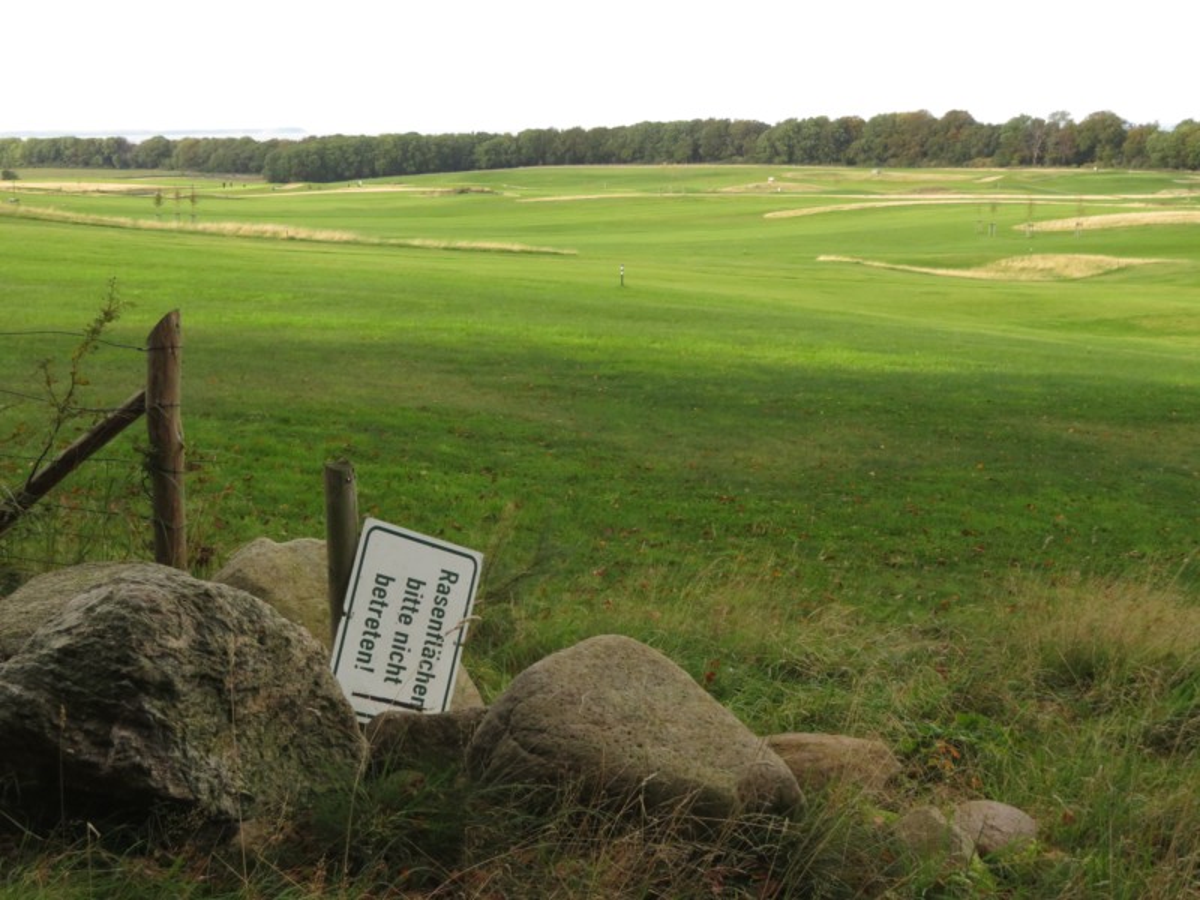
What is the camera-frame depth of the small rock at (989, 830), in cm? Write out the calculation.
Edges: (955, 826), (1037, 826)
Actual span parallel to the image plane ≈ 30.9 cm
Span in the image = 1037 - 955 = 82 px
Focal length ≈ 1320 px
Distance from the camera = focal length × actual span / span in the image = 1320 × 30.9 / 82 = 497.4 cm
